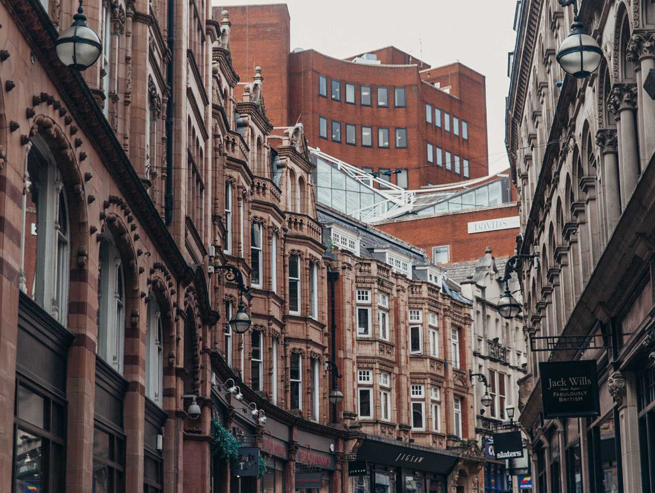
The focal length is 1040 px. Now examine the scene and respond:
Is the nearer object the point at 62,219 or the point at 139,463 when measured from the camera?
the point at 62,219

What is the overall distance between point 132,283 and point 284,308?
24093 mm

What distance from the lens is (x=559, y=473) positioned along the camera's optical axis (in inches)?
1212

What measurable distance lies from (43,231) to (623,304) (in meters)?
9.69

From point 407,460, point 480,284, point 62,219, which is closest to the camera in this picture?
point 62,219

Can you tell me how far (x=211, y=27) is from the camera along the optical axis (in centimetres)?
3253

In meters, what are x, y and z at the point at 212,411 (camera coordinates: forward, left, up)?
(29.84, 3.31, -4.73)

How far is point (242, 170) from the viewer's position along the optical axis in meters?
37.6

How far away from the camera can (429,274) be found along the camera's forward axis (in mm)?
60156

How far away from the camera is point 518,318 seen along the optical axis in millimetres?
70875

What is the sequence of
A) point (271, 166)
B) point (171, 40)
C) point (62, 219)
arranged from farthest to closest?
point (271, 166), point (171, 40), point (62, 219)

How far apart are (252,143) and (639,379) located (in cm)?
2608

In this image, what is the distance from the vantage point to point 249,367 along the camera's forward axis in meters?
37.7

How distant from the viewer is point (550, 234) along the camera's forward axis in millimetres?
29656

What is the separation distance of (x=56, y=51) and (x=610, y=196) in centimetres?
1040

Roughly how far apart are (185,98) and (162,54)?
1898 mm

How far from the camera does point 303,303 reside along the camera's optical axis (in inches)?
1761

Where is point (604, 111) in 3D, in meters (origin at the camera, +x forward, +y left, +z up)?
(19.20, -5.12, 2.49)

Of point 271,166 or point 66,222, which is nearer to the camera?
point 66,222

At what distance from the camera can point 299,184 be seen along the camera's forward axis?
152 ft

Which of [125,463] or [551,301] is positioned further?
[551,301]

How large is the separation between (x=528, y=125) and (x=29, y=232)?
24694 millimetres

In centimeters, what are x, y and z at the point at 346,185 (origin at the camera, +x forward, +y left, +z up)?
(7544, -138, 444)
